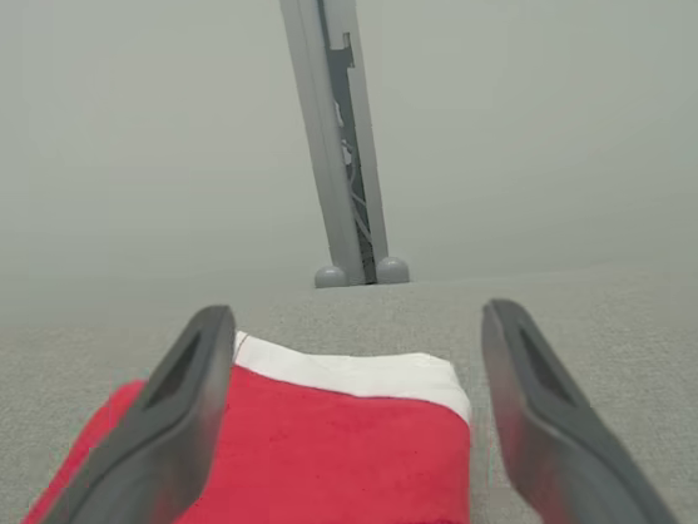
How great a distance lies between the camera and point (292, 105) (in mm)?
658

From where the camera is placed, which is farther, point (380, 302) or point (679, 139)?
point (679, 139)

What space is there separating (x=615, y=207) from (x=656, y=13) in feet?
0.648

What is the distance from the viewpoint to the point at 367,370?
262 mm

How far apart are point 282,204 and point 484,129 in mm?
238

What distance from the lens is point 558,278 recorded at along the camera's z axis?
0.413m

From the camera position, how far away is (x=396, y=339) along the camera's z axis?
361mm

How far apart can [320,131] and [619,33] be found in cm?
31.0

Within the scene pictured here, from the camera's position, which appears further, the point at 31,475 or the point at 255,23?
the point at 255,23

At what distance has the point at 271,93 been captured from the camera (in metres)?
0.653

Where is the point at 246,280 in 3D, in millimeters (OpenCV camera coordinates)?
(-127, 22, 763)

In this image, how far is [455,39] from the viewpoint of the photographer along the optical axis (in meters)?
0.611

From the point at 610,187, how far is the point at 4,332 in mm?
588

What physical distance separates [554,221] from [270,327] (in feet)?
1.353

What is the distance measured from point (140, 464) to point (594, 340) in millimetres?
305

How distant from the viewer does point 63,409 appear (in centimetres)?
34.2

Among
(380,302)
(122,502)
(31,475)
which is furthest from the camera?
(380,302)

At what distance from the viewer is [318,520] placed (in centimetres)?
19.7

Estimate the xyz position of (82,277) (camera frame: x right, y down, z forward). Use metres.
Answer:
(-0.339, 0.020, 0.785)

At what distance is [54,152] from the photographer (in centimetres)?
70.7

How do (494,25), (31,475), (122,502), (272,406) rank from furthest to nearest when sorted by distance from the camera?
(494,25), (31,475), (272,406), (122,502)

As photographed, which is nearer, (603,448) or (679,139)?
(603,448)

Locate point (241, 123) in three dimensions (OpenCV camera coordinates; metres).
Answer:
(-0.117, -0.150, 0.670)
